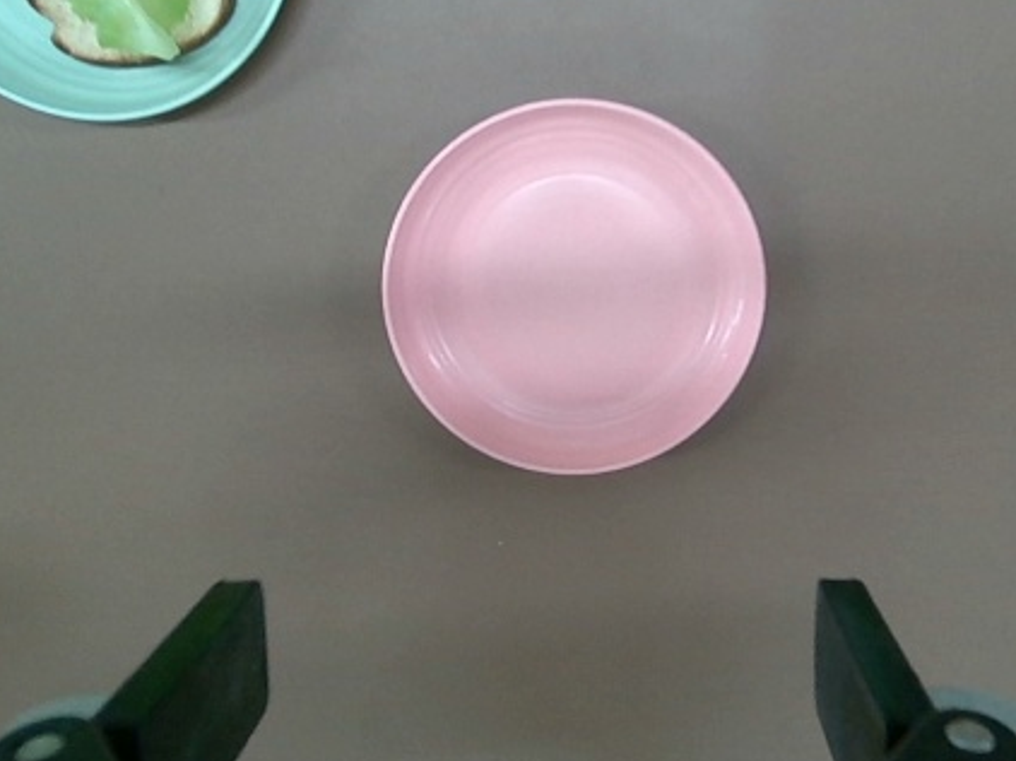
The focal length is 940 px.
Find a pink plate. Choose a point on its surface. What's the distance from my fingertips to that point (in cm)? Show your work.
Where the fingertips would meet: at (543, 601), depth ≈ 16.4 cm
Pink plate: at (576, 275), depth ≈ 50.3 cm
Forward = object depth − fingertip depth = 50.3 − 16.4 = 33.9 cm
Right of the fingertips ≈ -0.3 cm
Down from the fingertips ≈ -4.8 cm
Distance = √(forward² + right² + down²) = √(33.9² + (-0.3)² + (-4.8)²) = 34.2 cm
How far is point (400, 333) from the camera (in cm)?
48.4
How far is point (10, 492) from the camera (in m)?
0.514
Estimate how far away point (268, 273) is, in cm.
50.1
